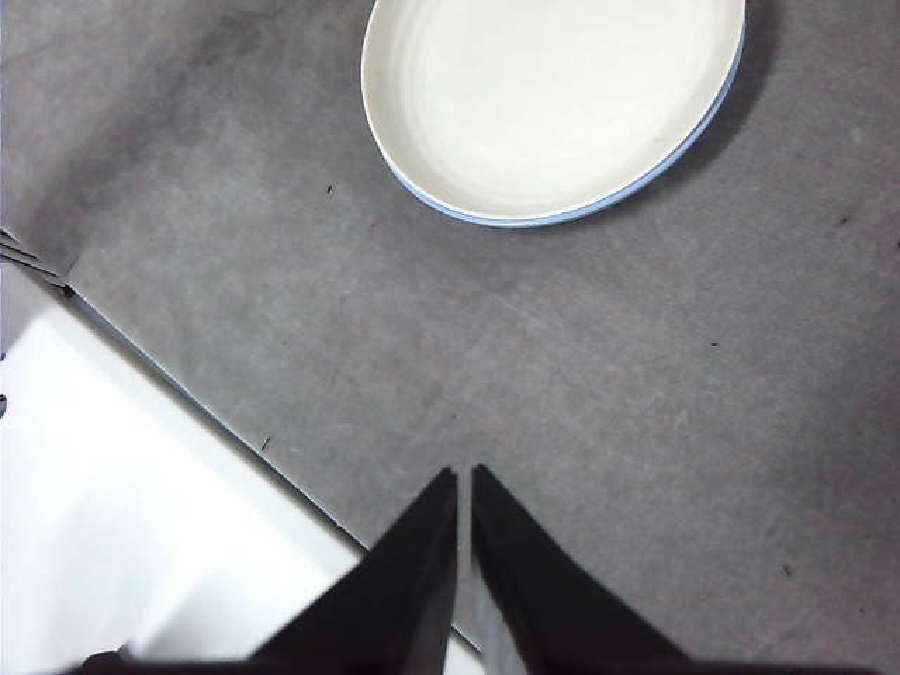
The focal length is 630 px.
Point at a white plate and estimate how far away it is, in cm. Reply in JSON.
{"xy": [521, 113], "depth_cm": 35.4}
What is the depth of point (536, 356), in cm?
32.1
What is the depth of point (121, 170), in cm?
46.4
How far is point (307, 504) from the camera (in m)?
0.347
